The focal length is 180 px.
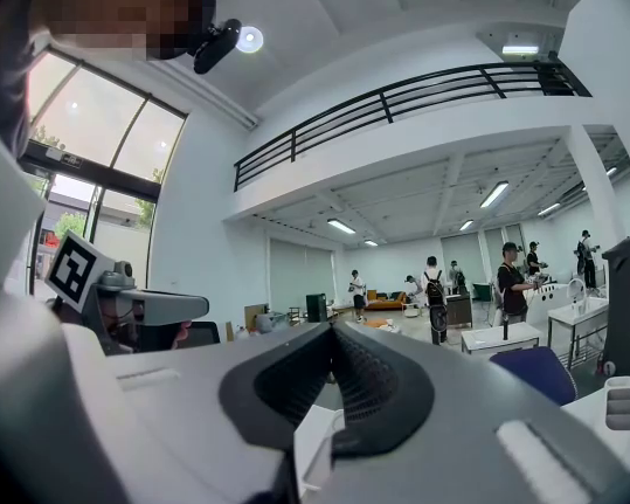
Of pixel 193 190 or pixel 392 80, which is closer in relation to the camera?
pixel 392 80

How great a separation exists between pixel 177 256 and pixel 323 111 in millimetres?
3131

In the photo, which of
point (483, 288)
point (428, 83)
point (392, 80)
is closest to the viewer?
point (428, 83)

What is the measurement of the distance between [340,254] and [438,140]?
5024mm

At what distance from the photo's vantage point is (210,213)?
290.1cm

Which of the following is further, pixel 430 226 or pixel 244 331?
pixel 430 226

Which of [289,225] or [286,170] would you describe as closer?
[286,170]

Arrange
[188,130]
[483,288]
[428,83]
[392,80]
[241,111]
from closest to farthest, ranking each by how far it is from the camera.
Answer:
1. [428,83]
2. [392,80]
3. [188,130]
4. [241,111]
5. [483,288]

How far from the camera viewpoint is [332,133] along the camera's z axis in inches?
84.13

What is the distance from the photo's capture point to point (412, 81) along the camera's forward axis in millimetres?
1445

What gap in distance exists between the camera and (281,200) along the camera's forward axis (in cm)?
247.4

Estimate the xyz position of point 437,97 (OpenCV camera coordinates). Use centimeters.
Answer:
(143.7, -184.2, 134.3)

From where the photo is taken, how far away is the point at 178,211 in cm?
243.0

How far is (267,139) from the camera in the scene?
10.040 feet

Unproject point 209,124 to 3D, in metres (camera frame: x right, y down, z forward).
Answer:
(-2.201, -2.499, 2.801)

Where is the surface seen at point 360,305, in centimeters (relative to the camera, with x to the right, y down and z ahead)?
(136.5, 166.0, 517.7)

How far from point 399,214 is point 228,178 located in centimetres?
375.0

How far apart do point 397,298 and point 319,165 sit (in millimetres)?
5080

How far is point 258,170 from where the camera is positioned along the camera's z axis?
117.98 inches

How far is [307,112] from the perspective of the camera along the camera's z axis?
2533mm

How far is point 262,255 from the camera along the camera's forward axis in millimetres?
3816

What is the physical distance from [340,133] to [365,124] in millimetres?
349

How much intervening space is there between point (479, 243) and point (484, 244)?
156mm
